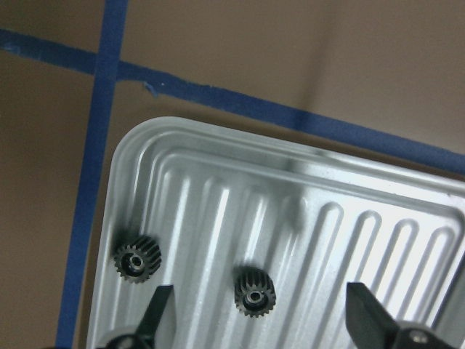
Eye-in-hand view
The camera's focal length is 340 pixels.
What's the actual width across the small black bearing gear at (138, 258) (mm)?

Side to side, the width of the small black bearing gear at (138, 258) is about 23mm.

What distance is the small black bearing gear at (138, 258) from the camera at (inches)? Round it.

The estimated depth of the small black bearing gear at (138, 258) from the camera is 7in.

